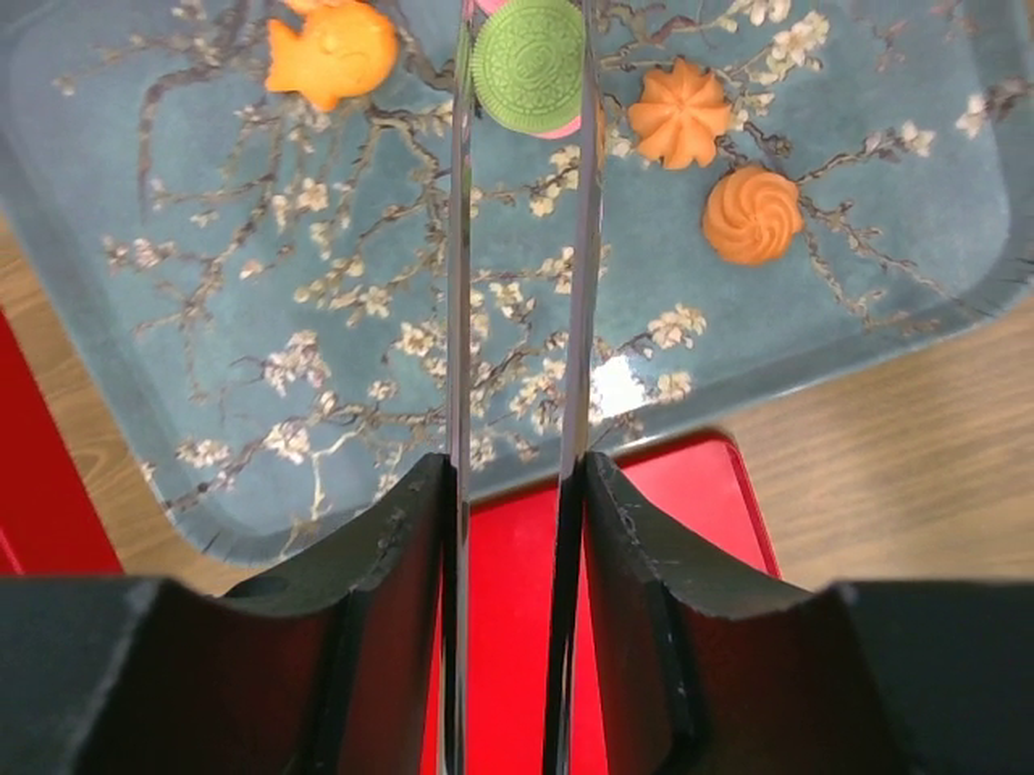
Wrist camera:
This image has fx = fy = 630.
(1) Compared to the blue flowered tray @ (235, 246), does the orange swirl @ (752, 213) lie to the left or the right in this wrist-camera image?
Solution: right
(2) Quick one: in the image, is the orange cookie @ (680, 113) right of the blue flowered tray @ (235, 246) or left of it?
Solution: right
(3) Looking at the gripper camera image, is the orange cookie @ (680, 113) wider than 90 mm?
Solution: nope
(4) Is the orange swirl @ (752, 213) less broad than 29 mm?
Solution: nope
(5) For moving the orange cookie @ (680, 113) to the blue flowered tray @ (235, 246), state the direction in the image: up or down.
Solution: down
